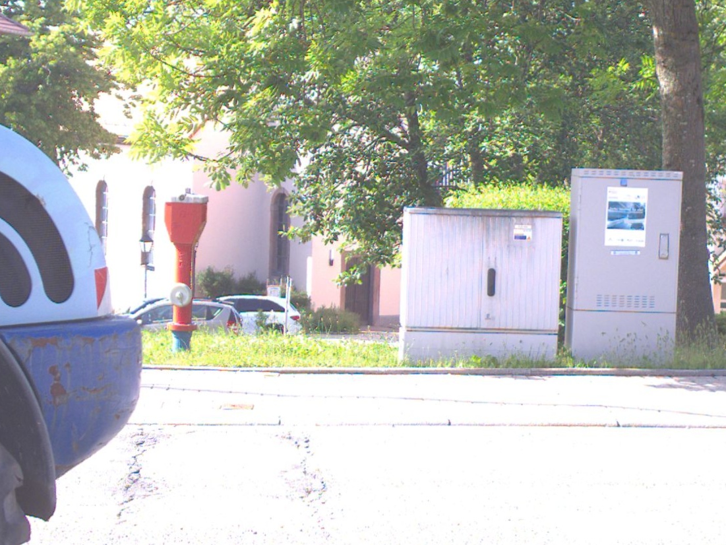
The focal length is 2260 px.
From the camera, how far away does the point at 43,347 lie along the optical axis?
6.21 m

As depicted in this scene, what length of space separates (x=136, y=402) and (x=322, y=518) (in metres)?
3.74

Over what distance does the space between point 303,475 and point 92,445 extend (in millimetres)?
5205

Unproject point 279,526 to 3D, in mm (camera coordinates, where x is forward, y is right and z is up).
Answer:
(9847, -365, -1098)

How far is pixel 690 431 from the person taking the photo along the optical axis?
44.0 feet

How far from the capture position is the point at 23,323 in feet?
20.6

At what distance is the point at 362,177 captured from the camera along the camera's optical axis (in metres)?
29.2

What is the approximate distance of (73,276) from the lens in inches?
253

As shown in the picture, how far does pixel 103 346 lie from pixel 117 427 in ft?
0.78

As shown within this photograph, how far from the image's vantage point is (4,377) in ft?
21.1

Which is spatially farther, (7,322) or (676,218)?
(676,218)

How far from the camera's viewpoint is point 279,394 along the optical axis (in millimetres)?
14615

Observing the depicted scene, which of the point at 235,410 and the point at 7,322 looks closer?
the point at 7,322

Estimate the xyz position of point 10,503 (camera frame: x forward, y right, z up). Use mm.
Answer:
(6216, -970, -630)

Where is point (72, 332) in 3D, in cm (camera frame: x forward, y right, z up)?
(649, -83, -17)

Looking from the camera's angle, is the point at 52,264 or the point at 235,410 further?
the point at 235,410

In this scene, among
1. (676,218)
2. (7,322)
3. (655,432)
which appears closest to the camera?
(7,322)

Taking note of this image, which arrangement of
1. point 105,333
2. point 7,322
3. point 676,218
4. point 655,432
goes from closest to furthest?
point 7,322 → point 105,333 → point 655,432 → point 676,218

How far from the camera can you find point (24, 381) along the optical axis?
6408 millimetres

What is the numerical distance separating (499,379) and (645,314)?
1.38 metres

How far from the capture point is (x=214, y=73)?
16.8 meters

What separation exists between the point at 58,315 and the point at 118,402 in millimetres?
300

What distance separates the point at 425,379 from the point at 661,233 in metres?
2.10
